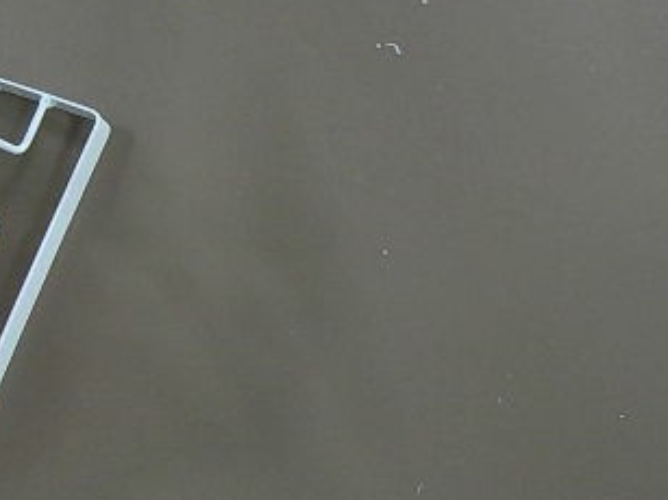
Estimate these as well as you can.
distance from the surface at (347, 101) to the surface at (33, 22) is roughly 15.0 cm
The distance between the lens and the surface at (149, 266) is 43.5 cm.
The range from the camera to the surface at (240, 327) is 42.4 cm.
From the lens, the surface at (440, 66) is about 44.0 cm away.
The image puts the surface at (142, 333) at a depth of 42.9 cm.
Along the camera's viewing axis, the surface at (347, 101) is 44.1 cm out.
